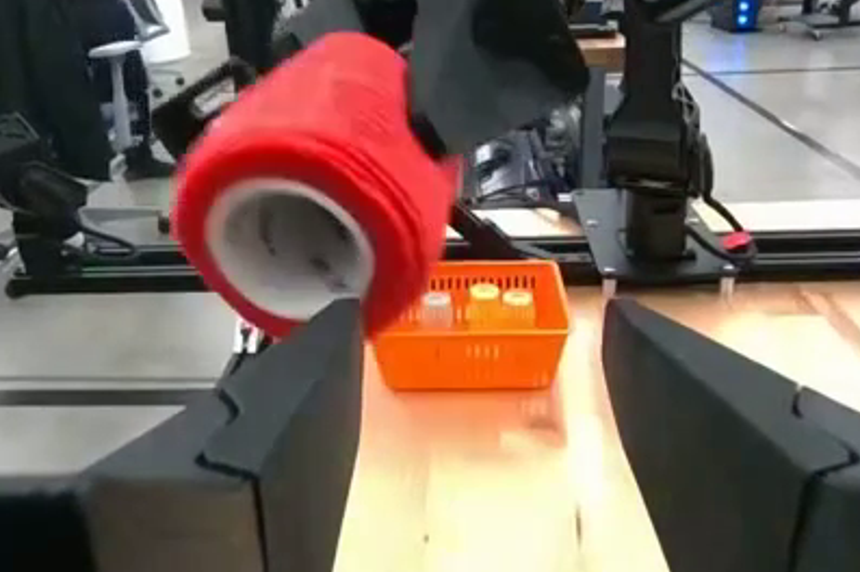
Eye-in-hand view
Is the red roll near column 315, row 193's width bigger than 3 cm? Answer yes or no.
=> yes
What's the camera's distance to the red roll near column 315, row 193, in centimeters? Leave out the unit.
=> 11.8
